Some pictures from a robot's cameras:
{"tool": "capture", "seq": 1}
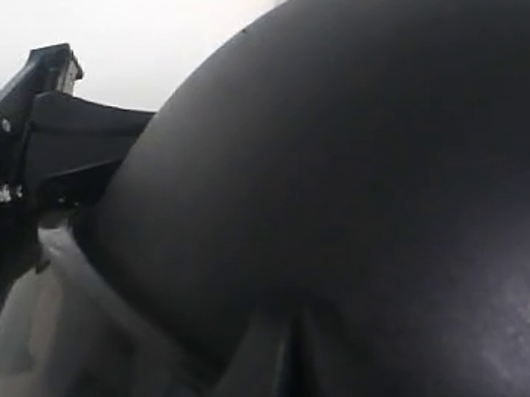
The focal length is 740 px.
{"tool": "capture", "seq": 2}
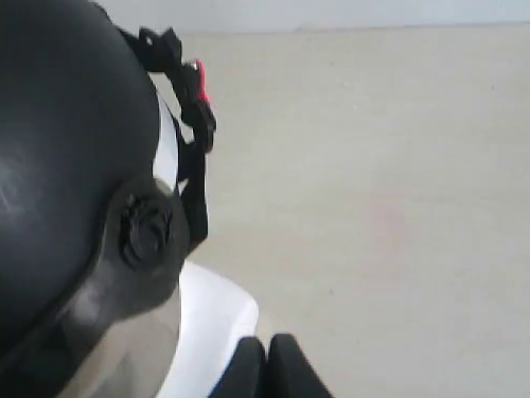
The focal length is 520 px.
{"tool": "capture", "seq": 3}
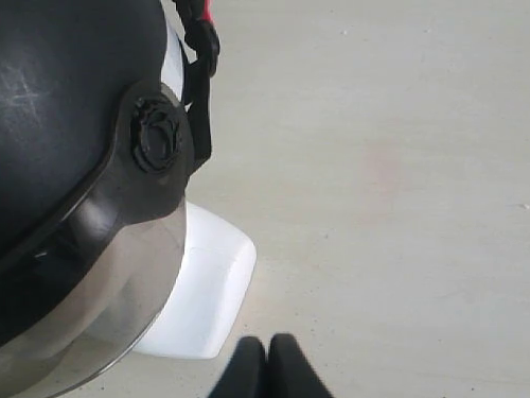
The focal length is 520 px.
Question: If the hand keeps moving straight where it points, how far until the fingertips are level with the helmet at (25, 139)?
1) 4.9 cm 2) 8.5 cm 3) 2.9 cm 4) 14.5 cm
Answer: 2)

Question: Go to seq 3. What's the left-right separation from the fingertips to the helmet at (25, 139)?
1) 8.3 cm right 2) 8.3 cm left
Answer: 2)

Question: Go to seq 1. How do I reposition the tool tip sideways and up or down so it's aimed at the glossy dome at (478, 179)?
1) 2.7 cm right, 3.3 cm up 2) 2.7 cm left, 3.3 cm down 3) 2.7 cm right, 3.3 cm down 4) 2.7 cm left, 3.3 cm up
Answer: 1)

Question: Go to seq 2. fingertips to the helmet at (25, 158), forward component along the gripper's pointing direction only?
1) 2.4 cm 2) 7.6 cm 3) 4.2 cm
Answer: 2)

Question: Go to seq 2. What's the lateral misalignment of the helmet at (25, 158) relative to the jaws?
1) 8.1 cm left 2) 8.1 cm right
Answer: 1)

